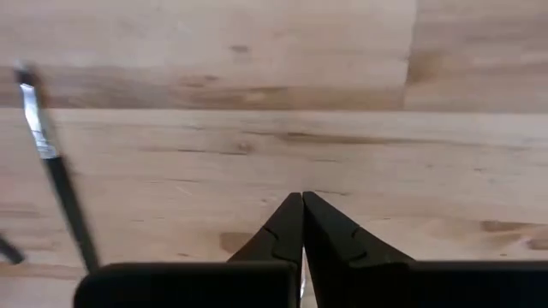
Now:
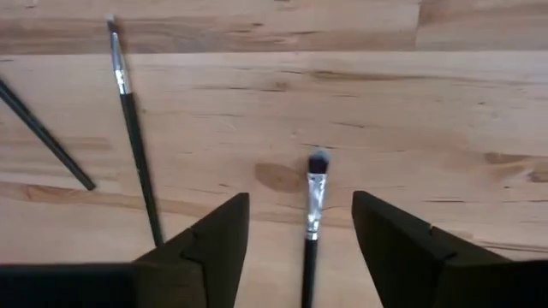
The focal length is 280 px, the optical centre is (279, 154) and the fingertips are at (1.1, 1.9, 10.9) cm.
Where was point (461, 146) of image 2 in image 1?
[455, 213]
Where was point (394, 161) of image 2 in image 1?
[380, 228]
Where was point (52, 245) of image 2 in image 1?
out of view
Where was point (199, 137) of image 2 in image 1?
[149, 204]
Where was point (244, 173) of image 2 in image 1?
[207, 242]
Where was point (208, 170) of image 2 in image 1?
[163, 239]
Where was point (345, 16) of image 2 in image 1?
[319, 71]
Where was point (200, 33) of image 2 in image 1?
[138, 87]
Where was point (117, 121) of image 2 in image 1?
[44, 187]
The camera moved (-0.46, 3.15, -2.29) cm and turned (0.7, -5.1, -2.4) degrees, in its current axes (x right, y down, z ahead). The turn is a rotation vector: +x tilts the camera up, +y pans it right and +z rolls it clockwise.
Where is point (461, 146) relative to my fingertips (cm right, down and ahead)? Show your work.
Same point in image 1: (455, 213)
Lens distortion: small
With the camera's turn undone = (455, 213) rotated by (-0.7, 5.1, 2.4) degrees = (490, 229)
Disparity in y = 229 - 146 = 83 px
Pixels from centre = 229 - 154 = 75 px
Depth = (focal length * move down - pixels from centre * move ahead) / disparity = (280 * 3.15 - 75 * (-2.29)) / 83 = (882 - (-171.75)) / 83 = 1053.75 / 83 = 12.7 cm
Right of the camera = (x - centre x) * depth / focal length = (461 - 279) * 12.7 / 280 = 8.3 cm
Down from the camera = (y - centre y) * depth / focal length = (146 - 154) * 12.7 / 280 = -0.4 cm
From the fingertips = (right, down, depth) - fingertips = (8.3, -0.4, 12.7) - (1.1, 1.9, 10.9) = (7.2, -2.3, 1.8) cm
Would closing now pinch that exact spot? no
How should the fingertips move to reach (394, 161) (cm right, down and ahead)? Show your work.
Same point in image 1: (380, 228)
Lens distortion: small
With the camera's turn undone = (380, 228) rotated by (-0.7, 5.1, 2.4) degrees = (406, 239)
Disparity in y = 239 - 161 = 78 px
Pixels from centre = 239 - 154 = 85 px
Depth = (focal length * move down - pixels from centre * move ahead) / disparity = (280 * 3.15 - 85 * (-2.29)) / 78 = (882 - (-194.65)) / 78 = 1076.65 / 78 = 13.8 cm
Right of the camera = (x - centre x) * depth / focal length = (394 - 279) * 13.8 / 280 = 5.7 cm
Down from the camera = (y - centre y) * depth / focal length = (161 - 154) * 13.8 / 280 = 0.3 cm
From the fingertips = (right, down, depth) - fingertips = (5.7, 0.3, 13.8) - (1.1, 1.9, 10.9) = (4.6, -1.6, 2.9) cm
Would closing now pinch that exact spot? no
